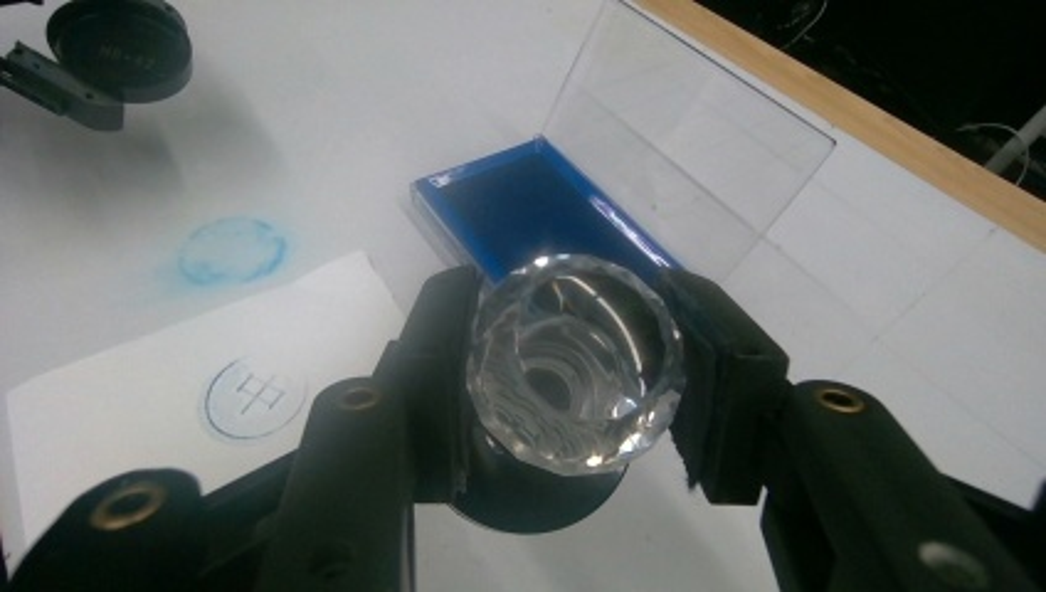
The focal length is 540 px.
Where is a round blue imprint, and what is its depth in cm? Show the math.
Location: (233, 252)
Edges: (180, 254), (283, 246)
Apparent size = √((283 - 180)² + (254 - 246)²) = 103 px
True size ≈ 4.8 cm
Distance = focal length × true size / apparent size = 540 × 4.8 / 103 = 25.2 cm
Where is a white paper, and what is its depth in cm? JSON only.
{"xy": [186, 400], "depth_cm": 21.3}
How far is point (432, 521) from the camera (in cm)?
19.5
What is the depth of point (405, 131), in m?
0.333
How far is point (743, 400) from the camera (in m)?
0.076
